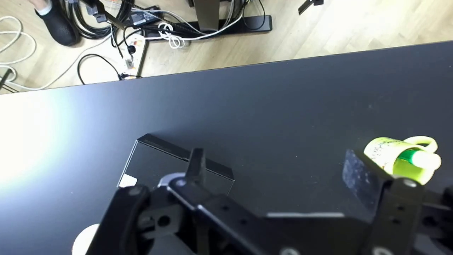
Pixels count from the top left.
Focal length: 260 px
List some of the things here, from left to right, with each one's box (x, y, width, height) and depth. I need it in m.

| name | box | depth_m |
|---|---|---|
| white cable | [0, 16, 37, 67] | 1.278 |
| black shoe | [36, 0, 44, 46] | 1.218 |
| black cable | [65, 0, 70, 39] | 1.260 |
| black box | [118, 134, 116, 61] | 0.484 |
| white power strip | [120, 34, 28, 46] | 1.295 |
| black power adapter | [129, 5, 33, 24] | 1.242 |
| white cable | [143, 13, 100, 36] | 1.291 |
| yellow-green mug | [364, 136, 75, 49] | 0.519 |

